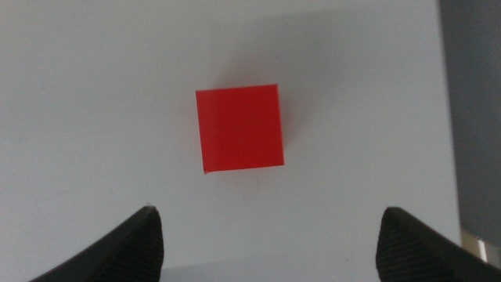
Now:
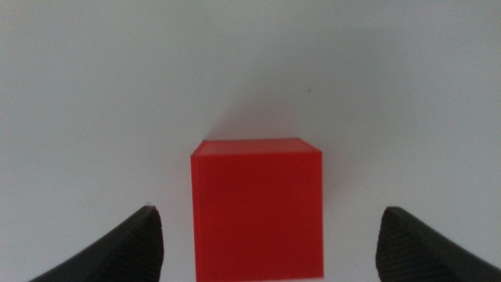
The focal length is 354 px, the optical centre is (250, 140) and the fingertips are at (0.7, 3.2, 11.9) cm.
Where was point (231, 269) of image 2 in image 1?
[226, 163]
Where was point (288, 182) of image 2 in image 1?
[257, 106]
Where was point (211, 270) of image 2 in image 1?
[213, 162]
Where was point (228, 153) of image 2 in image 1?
[219, 89]
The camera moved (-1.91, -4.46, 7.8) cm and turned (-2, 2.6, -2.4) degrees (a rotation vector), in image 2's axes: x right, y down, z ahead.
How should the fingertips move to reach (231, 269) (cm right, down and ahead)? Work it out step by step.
In image 1: (226, 163)
Lens distortion: small
Without the rotation = (226, 163) rotated by (2, -2.6, 2.4) degrees = (209, 149)
Shift in y = 149 - 269 = -120 px
Pixels from centre = 149 - 140 = 9 px
Depth = (focal length * move down - pixels from centre * move ahead) / shift = (354 * (-4.46) - 9 * 7.8) / (-120) = (-1578.84 - 70.2) / (-120) = -1649.04 / (-120) = 13.7 cm
Right of the camera = (x - centre x) * depth / focal length = (231 - 250) * 13.7 / 354 = -0.7 cm
Down from the camera = (y - centre y) * depth / focal length = (269 - 140) * 13.7 / 354 = 5.0 cm
From the fingertips = (right, down, depth) - fingertips = (-0.7, 5.0, 13.7) - (0.7, 3.2, 11.9) = (-1.4, 1.8, 1.8) cm
If I closed now, would that point be between the fingertips? no
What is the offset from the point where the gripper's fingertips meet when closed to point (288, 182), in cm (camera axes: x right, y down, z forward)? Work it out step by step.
In image 1: (257, 106)
Lens distortion: small
Without the rotation = (257, 106) rotated by (2, -2.6, 2.4) degrees = (243, 93)
Shift in y = 93 - 182 = -89 px
Pixels from centre = 93 - 140 = -47 px
Depth = (focal length * move down - pixels from centre * move ahead) / shift = (354 * (-4.46) - (-47) * 7.8) / (-89) = (-1578.84 - (-366.6)) / (-89) = -1212.24 / (-89) = 13.6 cm
Right of the camera = (x - centre x) * depth / focal length = (288 - 250) * 13.6 / 354 = 1.5 cm
Down from the camera = (y - centre y) * depth / focal length = (182 - 140) * 13.6 / 354 = 1.6 cm
From the fingertips = (right, down, depth) - fingertips = (1.5, 1.6, 13.6) - (0.7, 3.2, 11.9) = (0.8, -1.6, 1.7) cm
If I closed now, would that point be between the fingertips? no
